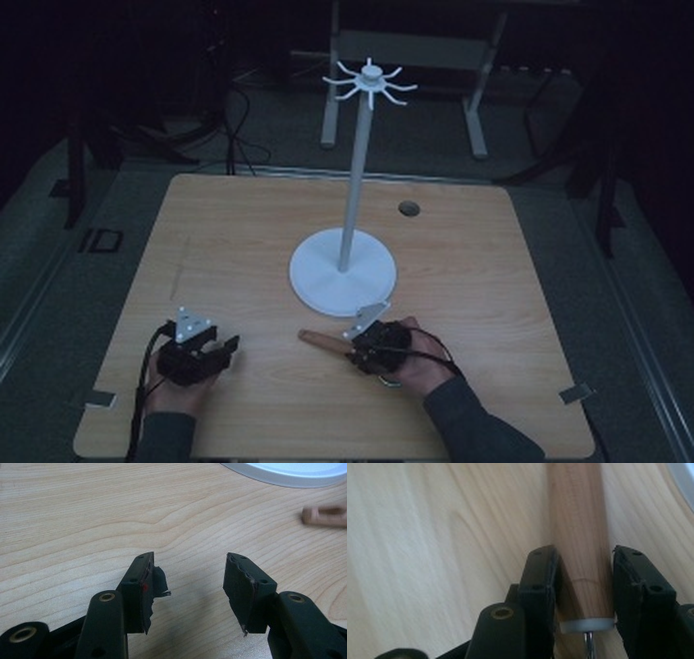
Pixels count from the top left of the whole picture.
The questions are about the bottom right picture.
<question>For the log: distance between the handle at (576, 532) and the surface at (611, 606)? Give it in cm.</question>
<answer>They're about 2.7 cm apart.</answer>
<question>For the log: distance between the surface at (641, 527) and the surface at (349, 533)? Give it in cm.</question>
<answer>They're about 13.2 cm apart.</answer>
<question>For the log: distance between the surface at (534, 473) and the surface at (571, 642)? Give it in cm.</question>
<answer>They're about 8.0 cm apart.</answer>
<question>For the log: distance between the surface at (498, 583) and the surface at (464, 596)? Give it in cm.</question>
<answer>They're about 1.5 cm apart.</answer>
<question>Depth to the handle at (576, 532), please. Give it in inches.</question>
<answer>3.6 in or so.</answer>
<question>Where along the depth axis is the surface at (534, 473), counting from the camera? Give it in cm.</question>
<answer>It's about 13.4 cm away.</answer>
